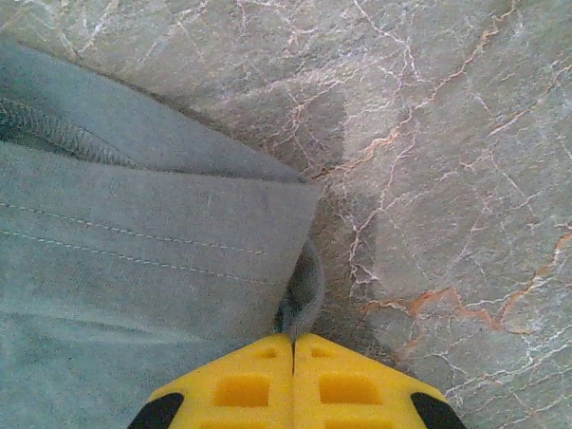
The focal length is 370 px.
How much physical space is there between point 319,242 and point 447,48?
6.3 cm

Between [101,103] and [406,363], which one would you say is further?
[406,363]

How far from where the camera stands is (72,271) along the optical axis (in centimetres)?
9.8

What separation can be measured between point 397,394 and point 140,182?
0.076m

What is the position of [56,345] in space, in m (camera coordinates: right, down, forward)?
(-0.068, 0.039, 0.111)

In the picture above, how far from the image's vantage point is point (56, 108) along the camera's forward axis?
0.098 meters

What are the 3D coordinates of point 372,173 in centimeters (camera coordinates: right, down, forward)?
(2.5, -1.2, 10.5)

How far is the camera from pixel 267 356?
81mm

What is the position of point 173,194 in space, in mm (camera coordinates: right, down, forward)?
(-29, -5, 95)

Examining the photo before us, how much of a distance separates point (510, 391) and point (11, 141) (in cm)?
17.0

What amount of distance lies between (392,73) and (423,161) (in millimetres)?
26

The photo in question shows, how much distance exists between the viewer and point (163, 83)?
0.327 feet

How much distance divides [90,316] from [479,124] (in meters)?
0.119

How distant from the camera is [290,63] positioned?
9.8cm

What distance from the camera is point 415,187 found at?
0.105m

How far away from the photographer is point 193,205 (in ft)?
0.313

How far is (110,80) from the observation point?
0.316 feet

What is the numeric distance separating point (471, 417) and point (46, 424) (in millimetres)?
139

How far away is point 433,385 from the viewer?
12.0 cm

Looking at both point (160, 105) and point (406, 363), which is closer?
point (160, 105)
